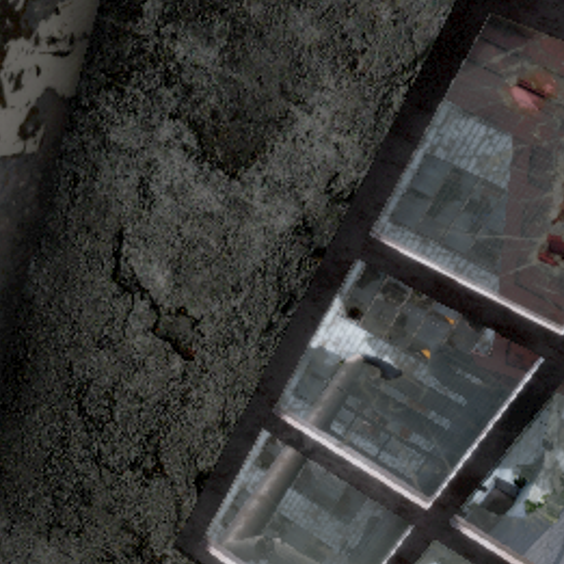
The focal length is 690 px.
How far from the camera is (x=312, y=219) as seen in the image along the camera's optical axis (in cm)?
388

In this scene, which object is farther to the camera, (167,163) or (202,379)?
(202,379)

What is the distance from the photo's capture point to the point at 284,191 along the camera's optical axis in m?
3.88

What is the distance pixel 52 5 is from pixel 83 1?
0.26m

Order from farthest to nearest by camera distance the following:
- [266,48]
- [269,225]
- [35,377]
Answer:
[35,377] → [269,225] → [266,48]

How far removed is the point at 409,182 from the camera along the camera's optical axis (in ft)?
89.9

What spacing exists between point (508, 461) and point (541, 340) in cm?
1919

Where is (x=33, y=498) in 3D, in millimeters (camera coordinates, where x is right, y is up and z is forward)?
(-2037, -1769, 5300)

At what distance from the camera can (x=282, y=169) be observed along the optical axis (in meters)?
3.85

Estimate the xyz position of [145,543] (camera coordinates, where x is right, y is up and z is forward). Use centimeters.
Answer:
(-104, -197, 500)

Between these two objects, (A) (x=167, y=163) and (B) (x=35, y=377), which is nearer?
(A) (x=167, y=163)

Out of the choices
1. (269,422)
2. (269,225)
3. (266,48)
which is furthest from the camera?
(269,422)

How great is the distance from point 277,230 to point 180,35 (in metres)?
1.19

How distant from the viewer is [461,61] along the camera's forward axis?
3.47m

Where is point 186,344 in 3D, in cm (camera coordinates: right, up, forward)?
(-63, -41, 438)

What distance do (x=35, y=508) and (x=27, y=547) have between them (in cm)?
47

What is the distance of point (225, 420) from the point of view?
14.6 feet

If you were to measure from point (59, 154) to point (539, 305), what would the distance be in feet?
33.2

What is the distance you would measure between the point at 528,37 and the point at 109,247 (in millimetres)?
8517

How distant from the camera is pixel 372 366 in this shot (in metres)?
22.0

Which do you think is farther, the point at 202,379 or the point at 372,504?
the point at 372,504

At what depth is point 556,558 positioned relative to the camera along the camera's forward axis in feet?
46.0

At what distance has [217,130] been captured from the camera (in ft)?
12.8
